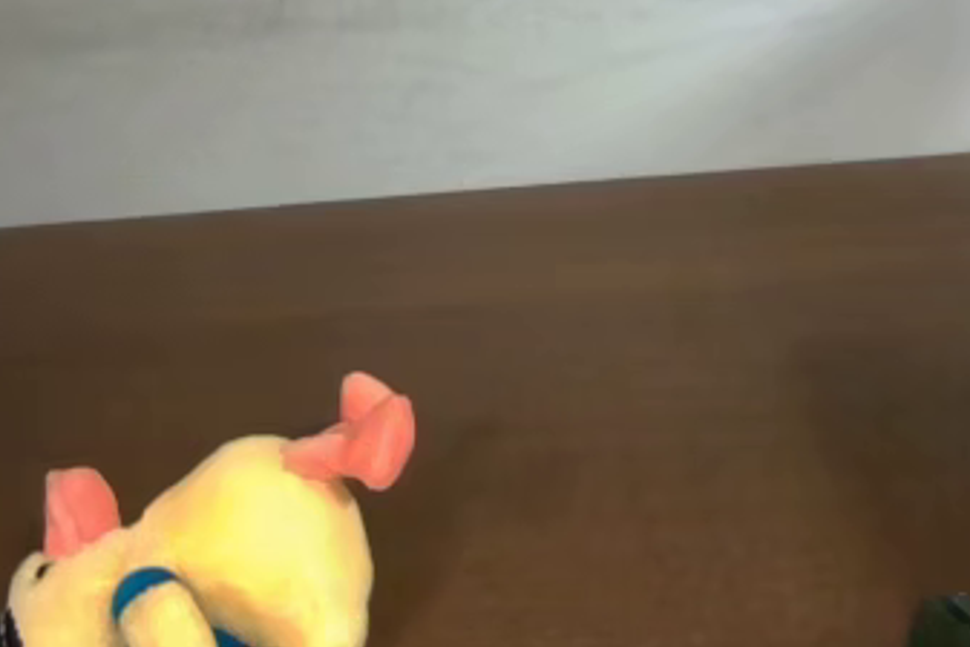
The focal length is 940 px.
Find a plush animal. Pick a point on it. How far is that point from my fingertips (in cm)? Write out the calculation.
Where the fingertips would meet: at (458, 646), depth ~ 9.5 cm
Plush animal: at (237, 573), depth ~ 28.3 cm
Forward = object depth - fingertip depth = 28.3 - 9.5 = 18.8 cm
Right of the fingertips ~ -6.9 cm
Down from the fingertips ~ 4.4 cm
Distance = sqrt(forward**2 + right**2 + down**2) = sqrt(18.8**2 + (-6.9)**2 + 4.4**2) = 20.5 cm
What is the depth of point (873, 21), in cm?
56.0
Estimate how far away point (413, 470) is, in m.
0.383
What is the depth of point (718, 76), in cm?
57.9
